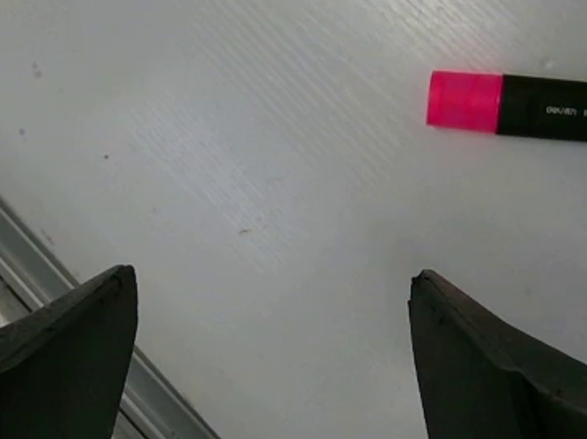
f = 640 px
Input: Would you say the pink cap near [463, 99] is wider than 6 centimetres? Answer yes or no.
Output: no
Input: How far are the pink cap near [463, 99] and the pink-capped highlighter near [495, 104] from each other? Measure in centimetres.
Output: 1.4 centimetres
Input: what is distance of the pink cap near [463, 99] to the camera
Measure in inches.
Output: 11.3 inches
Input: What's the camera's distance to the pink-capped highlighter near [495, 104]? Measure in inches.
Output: 11.1 inches
